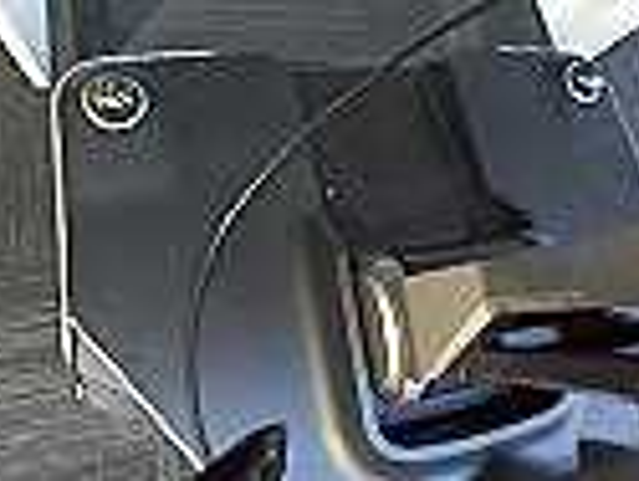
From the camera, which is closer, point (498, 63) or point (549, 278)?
point (549, 278)

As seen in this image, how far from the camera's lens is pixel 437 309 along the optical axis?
29.0 centimetres

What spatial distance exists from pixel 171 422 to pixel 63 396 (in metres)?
0.35

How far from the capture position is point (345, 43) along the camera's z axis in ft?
2.67

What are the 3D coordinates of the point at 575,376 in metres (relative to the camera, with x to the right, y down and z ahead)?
(0.120, 0.064, 0.207)

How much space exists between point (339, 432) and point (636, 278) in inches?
10.92

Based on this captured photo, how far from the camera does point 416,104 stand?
0.56m

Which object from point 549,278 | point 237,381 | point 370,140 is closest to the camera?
point 549,278

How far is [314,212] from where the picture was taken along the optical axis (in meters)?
0.45

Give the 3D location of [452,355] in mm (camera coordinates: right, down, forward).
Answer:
(85, 73, 286)

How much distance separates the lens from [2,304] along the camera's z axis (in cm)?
63.2

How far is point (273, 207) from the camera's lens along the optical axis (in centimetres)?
43.8

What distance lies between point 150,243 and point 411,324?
0.768 ft

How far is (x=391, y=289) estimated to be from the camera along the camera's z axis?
13.33 inches

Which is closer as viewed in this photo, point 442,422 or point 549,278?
point 549,278

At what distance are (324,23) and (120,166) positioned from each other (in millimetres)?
539

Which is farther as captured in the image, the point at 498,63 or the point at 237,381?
the point at 498,63

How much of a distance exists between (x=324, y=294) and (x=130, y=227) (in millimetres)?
178

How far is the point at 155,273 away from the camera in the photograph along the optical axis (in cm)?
39.6

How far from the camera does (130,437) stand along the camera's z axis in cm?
63.7

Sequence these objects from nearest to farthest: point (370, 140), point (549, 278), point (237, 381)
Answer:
point (549, 278) → point (237, 381) → point (370, 140)

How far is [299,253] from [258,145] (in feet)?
0.38

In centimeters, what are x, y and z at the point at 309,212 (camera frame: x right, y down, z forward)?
(-0.9, -2.7, 44.5)
